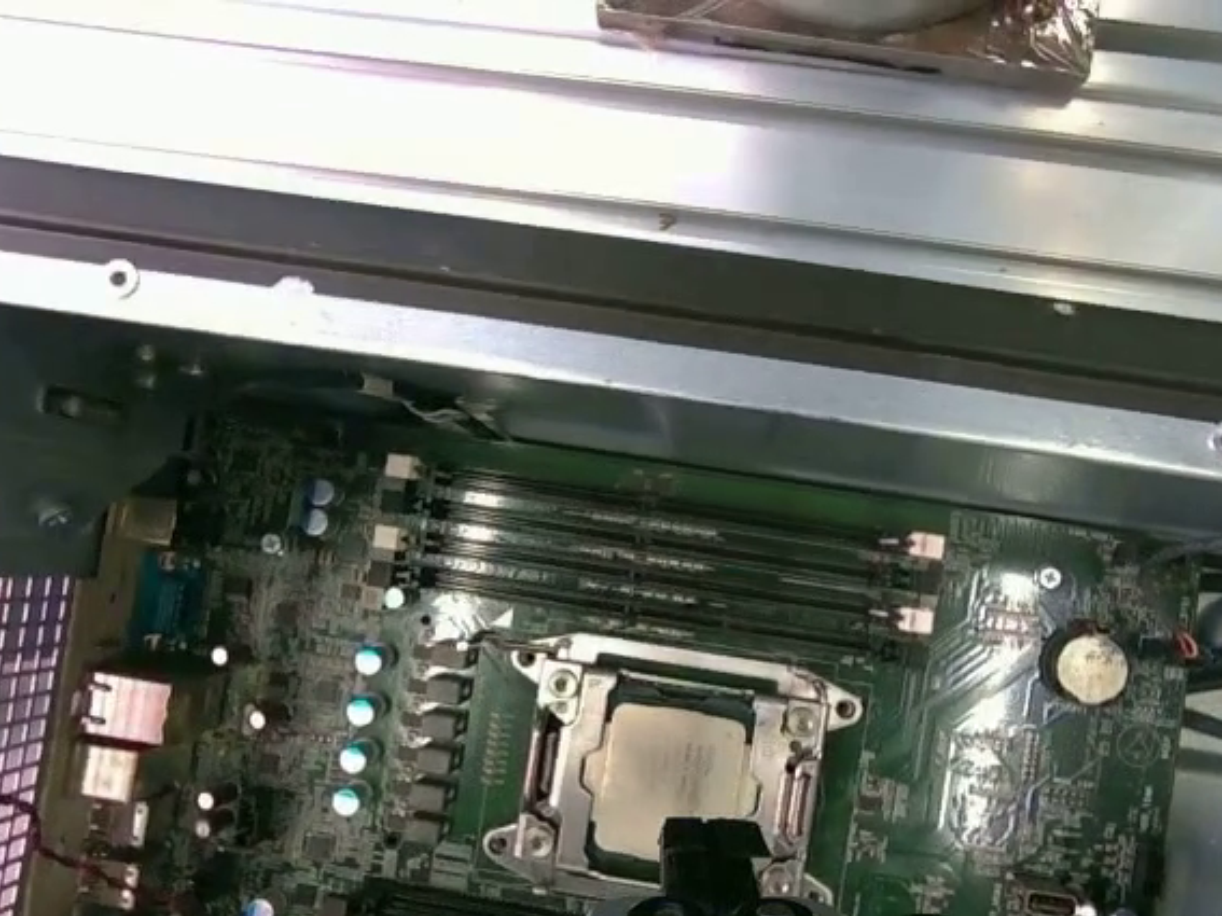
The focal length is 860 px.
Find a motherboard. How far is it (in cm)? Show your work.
Pixel: (468, 656)
Edge pixels: (154, 729), (1183, 668)
Apparent size = √((1183 − 154)² + (729 − 668)²) = 1031 px
Real size ≈ 29.5 cm
Depth = focal length × real size / apparent size = 860 × 29.5 / 1031 = 24.6 cm
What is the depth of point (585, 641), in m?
0.26
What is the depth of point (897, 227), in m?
0.28
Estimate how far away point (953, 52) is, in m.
0.27
